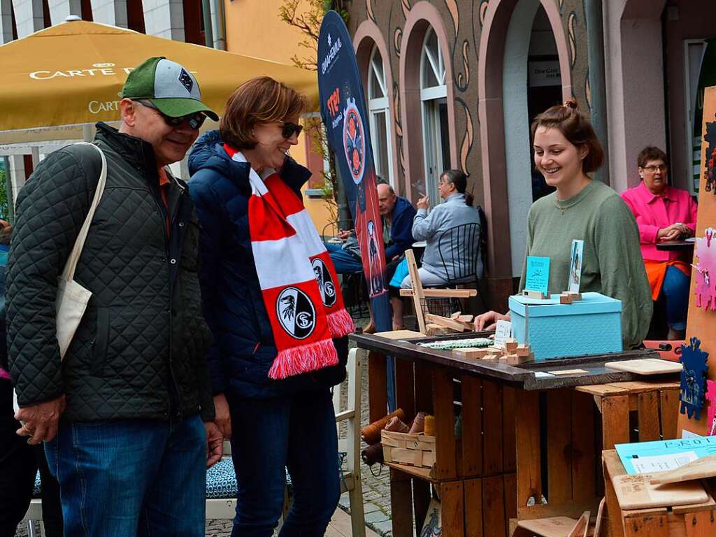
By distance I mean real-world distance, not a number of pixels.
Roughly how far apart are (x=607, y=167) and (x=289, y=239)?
5.10 m

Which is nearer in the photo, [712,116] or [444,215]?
[712,116]

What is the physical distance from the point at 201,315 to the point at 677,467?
134 cm

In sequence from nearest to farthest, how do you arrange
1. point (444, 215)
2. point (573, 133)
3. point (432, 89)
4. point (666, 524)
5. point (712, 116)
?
1. point (666, 524)
2. point (712, 116)
3. point (573, 133)
4. point (444, 215)
5. point (432, 89)

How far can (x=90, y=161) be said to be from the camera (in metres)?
2.98

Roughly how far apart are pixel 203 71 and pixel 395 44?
618cm

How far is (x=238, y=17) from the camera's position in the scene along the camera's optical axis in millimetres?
16875

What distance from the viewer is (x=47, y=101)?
601 centimetres

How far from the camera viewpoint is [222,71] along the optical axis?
6469mm

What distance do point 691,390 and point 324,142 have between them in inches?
441

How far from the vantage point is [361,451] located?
511cm

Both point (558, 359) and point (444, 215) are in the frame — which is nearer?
point (558, 359)

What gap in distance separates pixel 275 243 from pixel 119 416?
827mm

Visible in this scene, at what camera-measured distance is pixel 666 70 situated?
26.9ft

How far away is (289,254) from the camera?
3.54m

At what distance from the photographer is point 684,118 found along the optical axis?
8289mm

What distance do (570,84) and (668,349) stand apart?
4913mm

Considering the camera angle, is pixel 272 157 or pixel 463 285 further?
pixel 463 285

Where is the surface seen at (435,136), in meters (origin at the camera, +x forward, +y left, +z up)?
(12.21, -0.84, 1.43)

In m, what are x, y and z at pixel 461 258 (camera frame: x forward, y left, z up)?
(10.05, -0.92, 0.09)

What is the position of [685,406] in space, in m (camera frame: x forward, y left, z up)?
(3.20, -0.93, -0.39)

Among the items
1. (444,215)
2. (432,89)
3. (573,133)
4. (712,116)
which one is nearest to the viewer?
(712,116)

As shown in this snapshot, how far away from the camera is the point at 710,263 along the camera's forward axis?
3250mm
